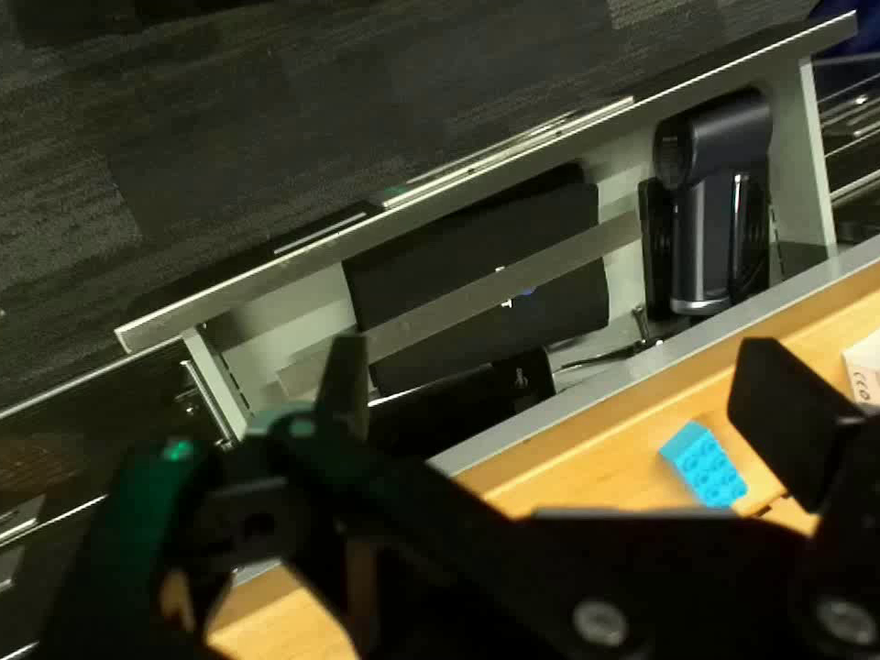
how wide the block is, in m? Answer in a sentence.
Edge to edge, the block spans 0.033 meters.
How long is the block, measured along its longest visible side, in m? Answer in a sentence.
Along its longest axis, the block measures 0.057 meters.
